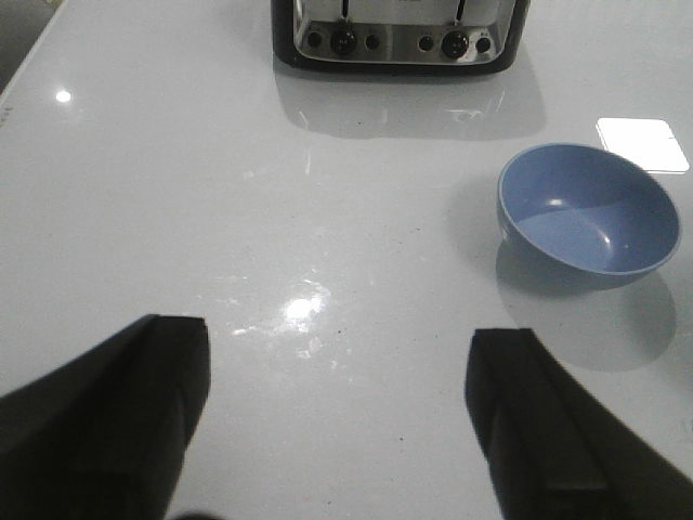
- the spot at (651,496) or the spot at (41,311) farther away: the spot at (41,311)
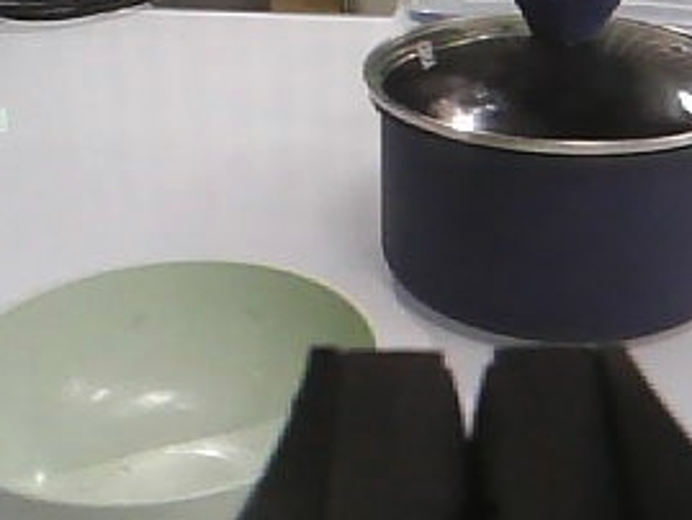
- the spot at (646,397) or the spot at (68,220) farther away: the spot at (68,220)
